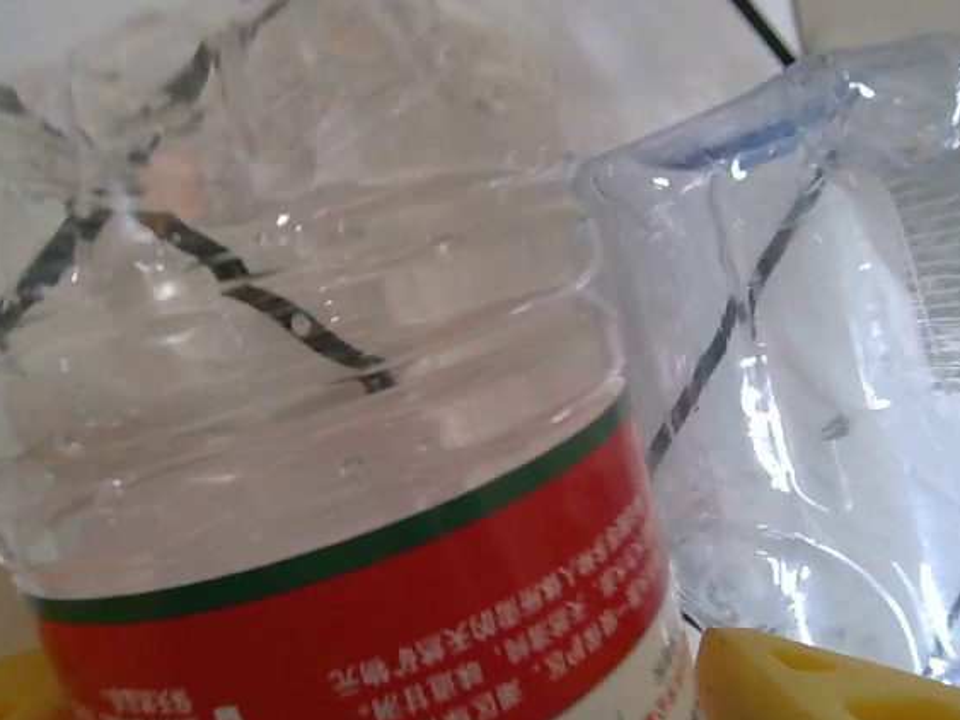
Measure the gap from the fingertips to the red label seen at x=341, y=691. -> approx 1.7 in
